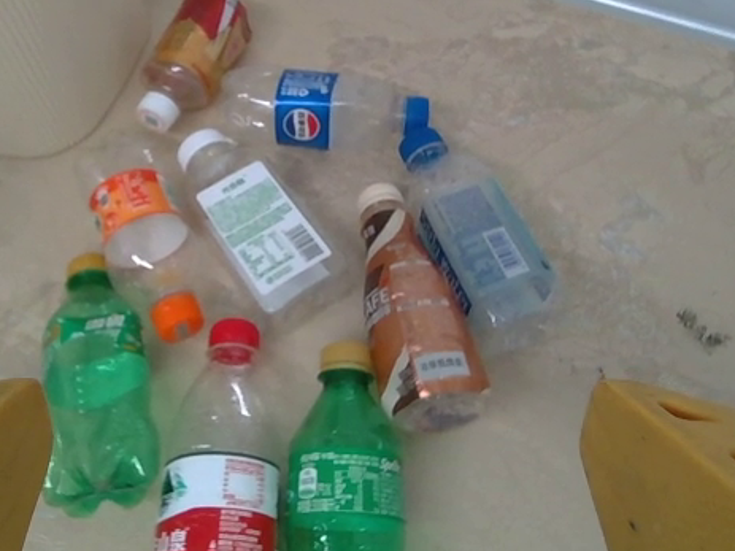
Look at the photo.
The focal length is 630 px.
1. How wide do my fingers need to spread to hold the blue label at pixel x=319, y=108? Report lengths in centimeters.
approx. 4.2 cm
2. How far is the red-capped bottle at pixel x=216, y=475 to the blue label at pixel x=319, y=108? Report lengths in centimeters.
approx. 25.4 cm
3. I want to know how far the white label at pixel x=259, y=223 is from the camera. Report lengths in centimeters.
approx. 41.7 cm
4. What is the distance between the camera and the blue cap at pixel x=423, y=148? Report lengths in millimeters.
approx. 444 mm
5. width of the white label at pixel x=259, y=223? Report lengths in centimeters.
approx. 5.2 cm
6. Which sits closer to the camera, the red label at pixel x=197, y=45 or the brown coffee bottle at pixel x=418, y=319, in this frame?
the brown coffee bottle
